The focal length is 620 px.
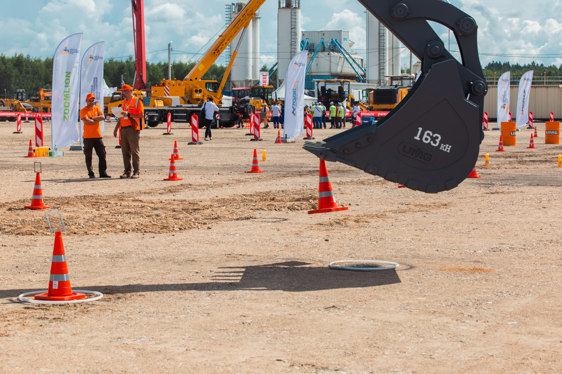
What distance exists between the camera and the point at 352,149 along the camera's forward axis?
21.9 feet

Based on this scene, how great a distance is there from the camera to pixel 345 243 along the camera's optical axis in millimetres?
8109

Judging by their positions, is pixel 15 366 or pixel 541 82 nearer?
pixel 15 366

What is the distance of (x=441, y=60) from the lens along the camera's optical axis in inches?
266

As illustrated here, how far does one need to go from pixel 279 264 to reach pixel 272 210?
3.70 m

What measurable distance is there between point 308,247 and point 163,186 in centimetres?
627

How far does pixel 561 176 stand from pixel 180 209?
976 cm

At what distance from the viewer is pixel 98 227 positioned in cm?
907

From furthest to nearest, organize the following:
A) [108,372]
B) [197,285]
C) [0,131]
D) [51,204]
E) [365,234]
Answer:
[0,131] > [51,204] > [365,234] > [197,285] > [108,372]

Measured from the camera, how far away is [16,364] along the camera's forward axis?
158 inches

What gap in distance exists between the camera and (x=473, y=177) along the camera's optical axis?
14945 mm

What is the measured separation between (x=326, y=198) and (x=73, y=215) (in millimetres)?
4054

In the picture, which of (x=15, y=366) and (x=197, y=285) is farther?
(x=197, y=285)

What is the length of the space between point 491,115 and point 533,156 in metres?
39.0

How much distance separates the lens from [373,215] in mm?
10133

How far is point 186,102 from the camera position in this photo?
42844 millimetres

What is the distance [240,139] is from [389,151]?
24742 millimetres

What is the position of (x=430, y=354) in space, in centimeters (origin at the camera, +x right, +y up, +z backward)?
(101, -114, -423)

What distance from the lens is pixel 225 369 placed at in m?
3.97

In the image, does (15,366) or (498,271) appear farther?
(498,271)

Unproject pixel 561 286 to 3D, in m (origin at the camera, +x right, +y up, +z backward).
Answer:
(2.68, -0.96, -5.95)

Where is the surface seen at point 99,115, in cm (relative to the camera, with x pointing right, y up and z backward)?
(-426, 167, -1462)

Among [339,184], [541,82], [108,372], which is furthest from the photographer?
[541,82]
